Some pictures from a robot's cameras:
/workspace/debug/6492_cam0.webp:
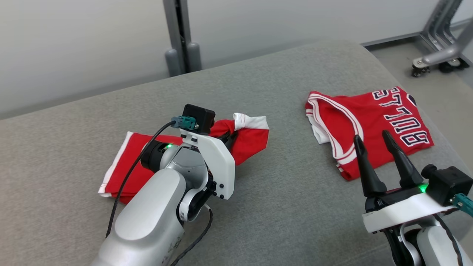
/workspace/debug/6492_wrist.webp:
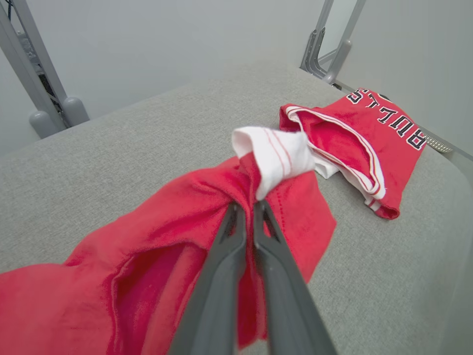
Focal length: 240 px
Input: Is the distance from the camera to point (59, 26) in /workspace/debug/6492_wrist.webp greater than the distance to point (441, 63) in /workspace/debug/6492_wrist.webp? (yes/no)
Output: no
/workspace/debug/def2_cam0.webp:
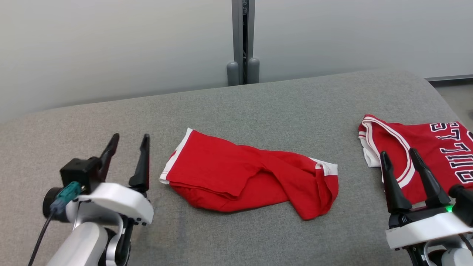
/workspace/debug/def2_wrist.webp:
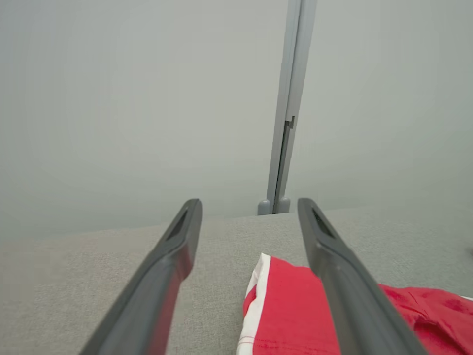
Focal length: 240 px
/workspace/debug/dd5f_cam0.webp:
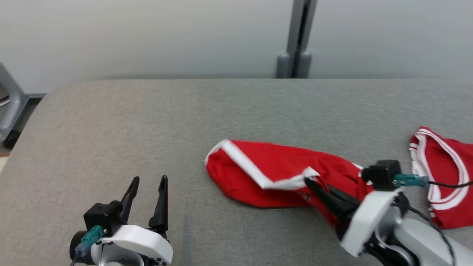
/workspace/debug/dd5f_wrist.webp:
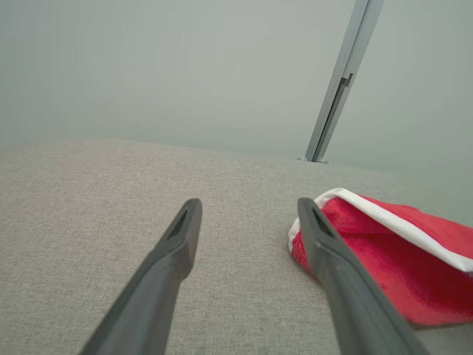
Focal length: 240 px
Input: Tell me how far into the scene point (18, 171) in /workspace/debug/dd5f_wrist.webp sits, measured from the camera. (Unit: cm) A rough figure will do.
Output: 32
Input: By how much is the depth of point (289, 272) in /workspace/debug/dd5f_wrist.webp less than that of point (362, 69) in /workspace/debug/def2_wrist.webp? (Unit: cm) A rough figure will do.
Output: 42
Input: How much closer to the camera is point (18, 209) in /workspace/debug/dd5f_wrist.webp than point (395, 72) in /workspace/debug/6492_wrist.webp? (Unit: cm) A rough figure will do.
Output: 52
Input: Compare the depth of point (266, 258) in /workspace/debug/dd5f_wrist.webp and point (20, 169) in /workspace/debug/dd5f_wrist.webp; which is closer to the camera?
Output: point (266, 258) in /workspace/debug/dd5f_wrist.webp
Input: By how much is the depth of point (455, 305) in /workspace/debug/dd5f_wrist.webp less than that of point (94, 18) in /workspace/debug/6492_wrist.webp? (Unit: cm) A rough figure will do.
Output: 30
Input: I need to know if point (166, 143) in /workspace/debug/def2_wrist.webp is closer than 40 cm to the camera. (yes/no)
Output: no
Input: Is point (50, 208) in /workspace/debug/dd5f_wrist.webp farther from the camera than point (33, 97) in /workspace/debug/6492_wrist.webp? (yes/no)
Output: no
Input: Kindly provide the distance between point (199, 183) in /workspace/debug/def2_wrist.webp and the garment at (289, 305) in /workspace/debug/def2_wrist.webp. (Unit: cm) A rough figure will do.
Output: 50
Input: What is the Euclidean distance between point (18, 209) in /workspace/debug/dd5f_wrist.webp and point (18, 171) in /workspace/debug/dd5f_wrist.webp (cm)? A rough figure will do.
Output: 9
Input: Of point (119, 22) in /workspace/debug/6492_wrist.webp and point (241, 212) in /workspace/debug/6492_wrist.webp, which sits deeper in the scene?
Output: point (119, 22) in /workspace/debug/6492_wrist.webp
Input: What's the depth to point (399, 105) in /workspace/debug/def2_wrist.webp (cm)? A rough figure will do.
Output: 71
